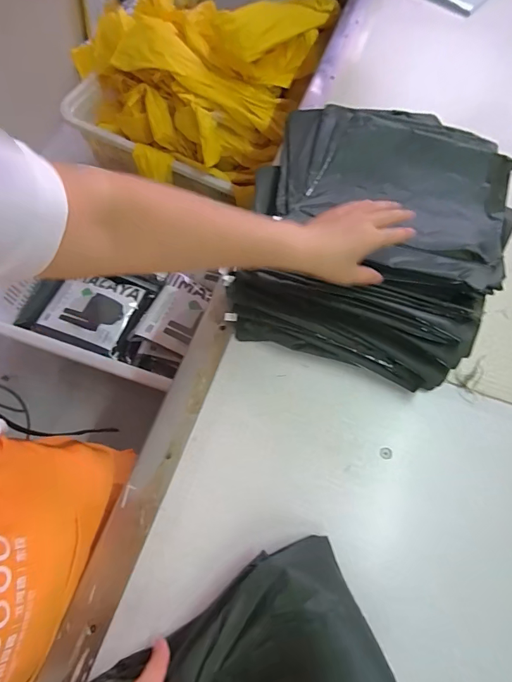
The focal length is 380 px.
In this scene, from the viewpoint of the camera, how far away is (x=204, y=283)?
1021mm

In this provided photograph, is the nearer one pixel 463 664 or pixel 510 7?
pixel 463 664

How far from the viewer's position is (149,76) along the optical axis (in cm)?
109.7

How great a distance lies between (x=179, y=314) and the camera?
975 mm

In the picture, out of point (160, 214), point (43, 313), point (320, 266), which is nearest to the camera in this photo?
point (160, 214)

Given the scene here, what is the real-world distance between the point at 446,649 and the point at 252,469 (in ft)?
0.890

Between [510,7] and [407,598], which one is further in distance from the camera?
[510,7]

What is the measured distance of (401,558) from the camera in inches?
16.99

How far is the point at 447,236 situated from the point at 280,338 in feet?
0.900

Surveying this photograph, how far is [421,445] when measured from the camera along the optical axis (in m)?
0.478

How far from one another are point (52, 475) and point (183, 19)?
1.417 meters

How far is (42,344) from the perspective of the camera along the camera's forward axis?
0.945 m

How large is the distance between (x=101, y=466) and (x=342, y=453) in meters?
0.313

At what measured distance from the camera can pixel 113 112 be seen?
1333 millimetres

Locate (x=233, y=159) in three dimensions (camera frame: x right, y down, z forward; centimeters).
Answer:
(-7.1, -55.3, 114.7)

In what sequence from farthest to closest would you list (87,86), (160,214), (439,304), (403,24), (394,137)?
(87,86), (403,24), (394,137), (439,304), (160,214)

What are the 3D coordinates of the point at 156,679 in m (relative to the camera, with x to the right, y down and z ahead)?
(-0.088, 0.298, 0.331)

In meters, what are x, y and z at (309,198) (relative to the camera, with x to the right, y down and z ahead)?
(0.078, -0.210, 0.561)

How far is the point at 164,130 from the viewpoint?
1094 millimetres

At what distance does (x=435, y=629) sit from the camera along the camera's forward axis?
0.412m

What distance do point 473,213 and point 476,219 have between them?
1.1 cm

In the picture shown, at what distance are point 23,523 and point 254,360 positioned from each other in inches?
11.98

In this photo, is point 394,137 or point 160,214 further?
point 394,137
